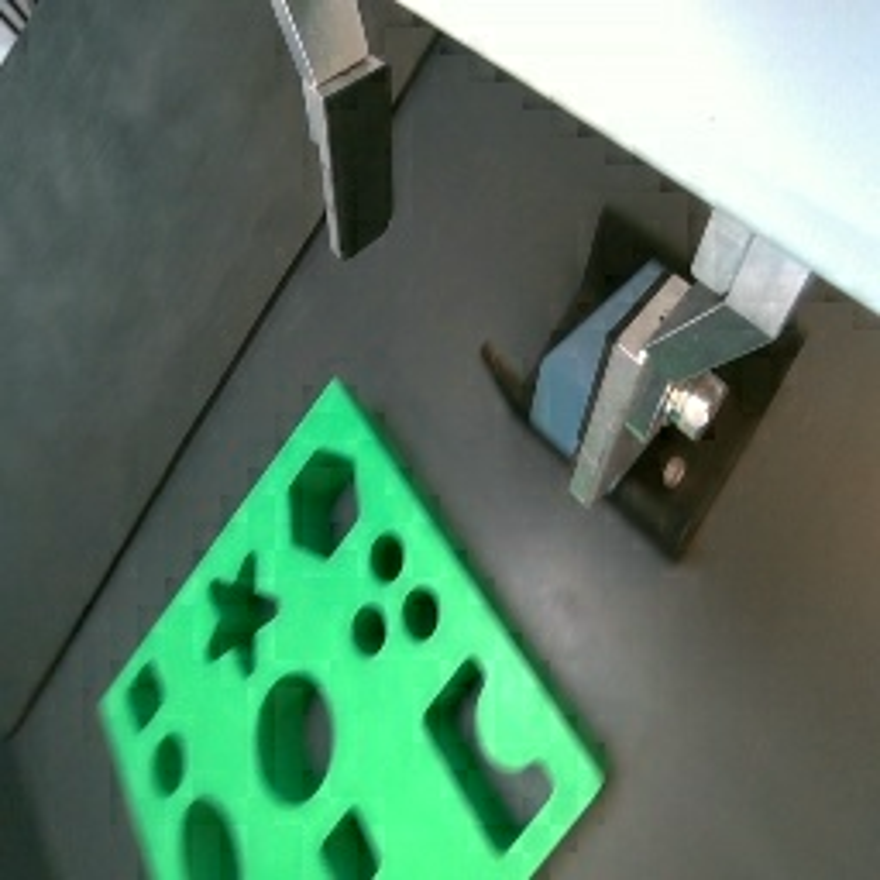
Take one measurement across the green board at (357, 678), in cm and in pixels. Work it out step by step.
True span ≈ 24.3 cm
Opposite edges: (134, 828), (483, 595)
Span in pixels = sqrt((483 - 134)^2 + (828 - 595)^2) = 420 px
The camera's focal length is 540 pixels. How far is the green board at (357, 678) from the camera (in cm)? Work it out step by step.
Distance = focal length * true span / span in pixels = 540 * 24.3 / 420 = 31.2 cm
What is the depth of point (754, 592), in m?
0.28
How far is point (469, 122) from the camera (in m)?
0.41
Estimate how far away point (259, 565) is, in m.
0.34
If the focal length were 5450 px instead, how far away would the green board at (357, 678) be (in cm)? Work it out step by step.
Distance = focal length * true span / span in pixels = 5450 * 24.3 / 420 = 315.3 cm
